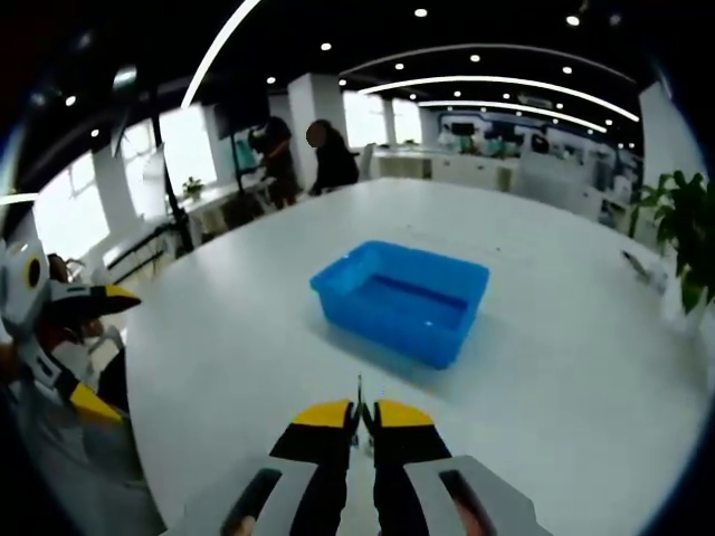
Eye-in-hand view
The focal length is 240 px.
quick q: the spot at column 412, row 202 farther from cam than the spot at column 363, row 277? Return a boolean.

true

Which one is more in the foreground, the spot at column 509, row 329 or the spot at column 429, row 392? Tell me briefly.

Going with the spot at column 429, row 392.

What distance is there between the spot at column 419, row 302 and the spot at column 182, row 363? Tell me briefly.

~32.0 centimeters

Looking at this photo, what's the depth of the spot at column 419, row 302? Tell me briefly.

Around 28.7 centimeters.

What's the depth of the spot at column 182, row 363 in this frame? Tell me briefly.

Roughly 23.1 centimeters.

